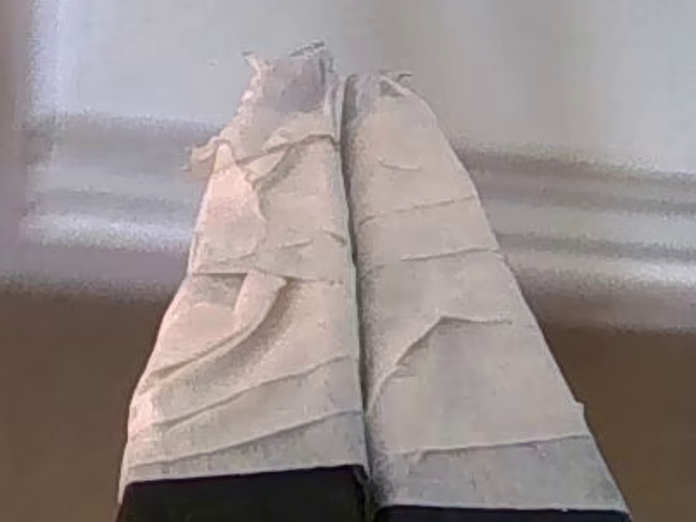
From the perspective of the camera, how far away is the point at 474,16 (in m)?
0.93

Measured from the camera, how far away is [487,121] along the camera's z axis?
2.909ft

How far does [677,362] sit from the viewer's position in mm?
933

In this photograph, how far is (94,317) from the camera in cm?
81.4

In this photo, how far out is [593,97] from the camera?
923mm

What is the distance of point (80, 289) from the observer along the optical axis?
0.82 metres

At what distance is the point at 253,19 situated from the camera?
0.86 meters

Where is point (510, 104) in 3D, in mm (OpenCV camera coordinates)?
(126, -126, 899)

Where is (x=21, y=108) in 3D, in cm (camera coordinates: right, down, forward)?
(-18.2, -8.5, 60.1)

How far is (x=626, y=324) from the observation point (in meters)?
0.93

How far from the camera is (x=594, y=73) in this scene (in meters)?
0.93
